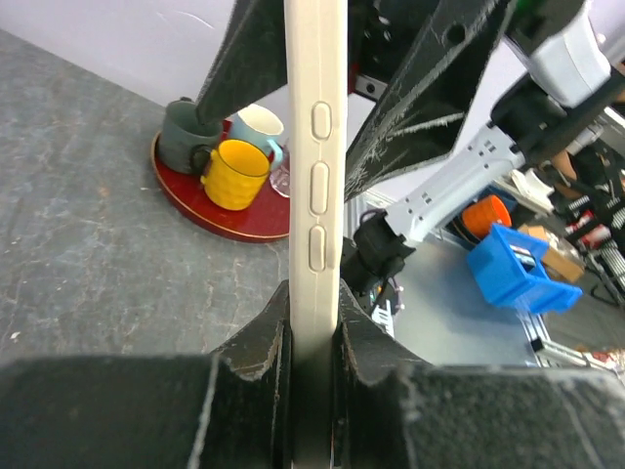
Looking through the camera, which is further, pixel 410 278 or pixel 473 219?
pixel 473 219

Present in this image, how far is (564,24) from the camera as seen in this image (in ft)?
0.89

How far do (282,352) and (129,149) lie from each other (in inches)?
25.00

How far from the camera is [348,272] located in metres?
0.63

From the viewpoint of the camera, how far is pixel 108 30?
68.5cm

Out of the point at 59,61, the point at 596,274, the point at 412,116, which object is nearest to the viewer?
the point at 412,116

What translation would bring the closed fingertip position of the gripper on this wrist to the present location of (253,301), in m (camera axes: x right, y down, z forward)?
(-0.091, 0.076, 0.401)

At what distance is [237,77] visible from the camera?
0.20 metres

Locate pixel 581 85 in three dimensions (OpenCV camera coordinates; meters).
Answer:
(0.279, -0.159, 0.401)

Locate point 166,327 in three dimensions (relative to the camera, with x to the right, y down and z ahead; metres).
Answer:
(-0.184, 0.112, 0.463)

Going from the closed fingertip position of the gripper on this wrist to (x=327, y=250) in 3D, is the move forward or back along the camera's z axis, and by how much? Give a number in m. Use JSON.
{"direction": "back", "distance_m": 0.059}

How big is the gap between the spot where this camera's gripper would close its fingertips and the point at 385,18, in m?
0.14

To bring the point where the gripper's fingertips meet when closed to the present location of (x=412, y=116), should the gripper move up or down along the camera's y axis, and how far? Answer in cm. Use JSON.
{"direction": "up", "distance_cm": 7.2}

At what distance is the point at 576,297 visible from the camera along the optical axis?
859 millimetres

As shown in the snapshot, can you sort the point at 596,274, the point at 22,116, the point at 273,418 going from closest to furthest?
the point at 273,418, the point at 22,116, the point at 596,274

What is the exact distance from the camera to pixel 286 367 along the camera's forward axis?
0.289 feet

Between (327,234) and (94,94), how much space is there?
2.420 feet

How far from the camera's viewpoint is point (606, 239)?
324.2cm

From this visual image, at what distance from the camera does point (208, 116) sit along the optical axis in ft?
0.66

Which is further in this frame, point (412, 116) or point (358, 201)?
point (358, 201)

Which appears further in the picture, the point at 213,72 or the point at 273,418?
the point at 213,72

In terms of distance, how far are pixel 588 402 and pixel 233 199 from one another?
60.9 cm

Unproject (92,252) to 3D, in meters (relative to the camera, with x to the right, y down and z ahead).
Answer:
(-0.284, 0.021, 0.477)

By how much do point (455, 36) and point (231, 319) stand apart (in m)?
0.45

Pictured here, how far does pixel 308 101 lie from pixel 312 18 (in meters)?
0.02

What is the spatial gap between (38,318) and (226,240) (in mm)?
261

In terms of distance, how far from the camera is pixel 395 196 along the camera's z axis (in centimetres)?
92.5
